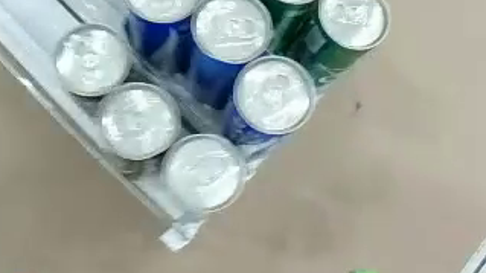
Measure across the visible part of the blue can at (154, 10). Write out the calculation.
Actual size ~ 4.1 cm
Edge pixels: (129, 5), (190, 18)
Apparent size = sqrt((190 - 129)**2 + (18 - 5)**2) = 62 px
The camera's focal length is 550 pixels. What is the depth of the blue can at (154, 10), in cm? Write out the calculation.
Depth = focal length * actual size / apparent size = 550 * 4.1 / 62 = 36.4 cm
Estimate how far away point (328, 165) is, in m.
0.487
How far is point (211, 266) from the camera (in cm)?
46.5
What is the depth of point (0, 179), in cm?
46.5
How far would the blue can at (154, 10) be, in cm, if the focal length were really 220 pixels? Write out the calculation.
Depth = focal length * actual size / apparent size = 220 * 4.1 / 62 = 14.5 cm
